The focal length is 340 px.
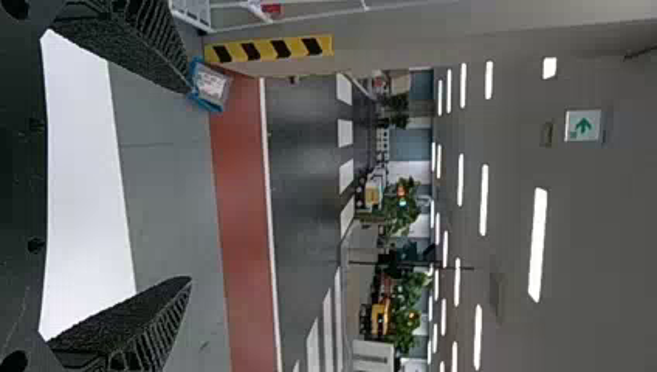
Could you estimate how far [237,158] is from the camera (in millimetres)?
2511

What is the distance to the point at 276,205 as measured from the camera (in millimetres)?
3297

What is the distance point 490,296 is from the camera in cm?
556.0

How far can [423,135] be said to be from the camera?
13819 mm

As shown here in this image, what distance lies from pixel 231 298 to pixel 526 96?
159.21 inches

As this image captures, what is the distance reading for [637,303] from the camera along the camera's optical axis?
7.124 feet

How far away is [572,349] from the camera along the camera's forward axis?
296.6cm

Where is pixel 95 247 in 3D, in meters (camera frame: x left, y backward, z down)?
(0.294, -0.419, 0.079)

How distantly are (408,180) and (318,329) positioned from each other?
664.0cm

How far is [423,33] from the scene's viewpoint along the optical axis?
1774mm

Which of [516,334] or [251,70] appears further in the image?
[516,334]

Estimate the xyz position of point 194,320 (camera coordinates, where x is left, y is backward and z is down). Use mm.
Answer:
(787, -1956, 794)

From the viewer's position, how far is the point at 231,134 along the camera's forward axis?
94.68 inches

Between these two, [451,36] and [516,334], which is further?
[516,334]

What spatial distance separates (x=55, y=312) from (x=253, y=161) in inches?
96.50

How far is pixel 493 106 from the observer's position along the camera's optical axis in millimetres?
5544

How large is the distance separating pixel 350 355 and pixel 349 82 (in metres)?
6.259

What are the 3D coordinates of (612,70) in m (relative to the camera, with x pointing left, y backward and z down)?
(-2.083, -2.435, -0.838)

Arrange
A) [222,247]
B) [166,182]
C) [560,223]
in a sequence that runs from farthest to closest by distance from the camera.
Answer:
[560,223] → [222,247] → [166,182]

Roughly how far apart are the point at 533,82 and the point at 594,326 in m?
2.627

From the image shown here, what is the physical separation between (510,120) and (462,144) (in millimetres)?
3554

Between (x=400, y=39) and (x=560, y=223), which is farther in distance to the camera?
(x=560, y=223)

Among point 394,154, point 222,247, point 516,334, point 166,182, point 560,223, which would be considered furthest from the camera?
point 394,154
